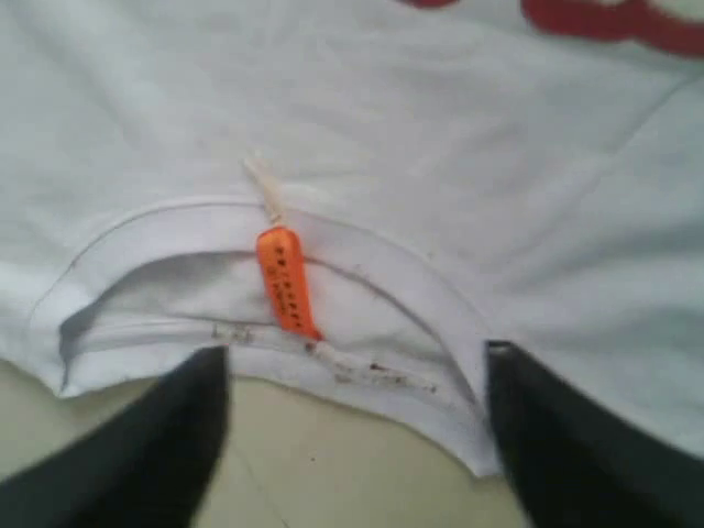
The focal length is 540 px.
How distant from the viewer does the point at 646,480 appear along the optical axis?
0.220 feet

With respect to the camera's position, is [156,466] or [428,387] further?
[428,387]

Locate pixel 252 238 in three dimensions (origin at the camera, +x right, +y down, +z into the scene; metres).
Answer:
(-0.037, -0.001, 0.205)

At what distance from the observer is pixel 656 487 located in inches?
2.56

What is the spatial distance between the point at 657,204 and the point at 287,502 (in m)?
0.193

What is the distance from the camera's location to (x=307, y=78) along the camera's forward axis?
0.624 feet

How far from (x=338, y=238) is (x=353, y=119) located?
44 millimetres

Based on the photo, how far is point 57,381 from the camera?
230 mm

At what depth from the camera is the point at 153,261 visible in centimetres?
21.2

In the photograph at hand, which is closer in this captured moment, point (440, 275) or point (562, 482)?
point (562, 482)

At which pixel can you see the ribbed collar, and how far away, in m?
(374, 248), 0.204 m

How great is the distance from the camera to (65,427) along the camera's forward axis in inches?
9.40

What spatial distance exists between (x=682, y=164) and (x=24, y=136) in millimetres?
236

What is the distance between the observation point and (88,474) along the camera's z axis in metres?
0.070

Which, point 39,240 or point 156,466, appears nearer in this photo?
point 156,466

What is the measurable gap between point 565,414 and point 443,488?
17.1cm

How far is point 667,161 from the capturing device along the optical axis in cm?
18.6

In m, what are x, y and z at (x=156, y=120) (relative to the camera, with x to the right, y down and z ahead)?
(-0.070, -0.043, 0.198)
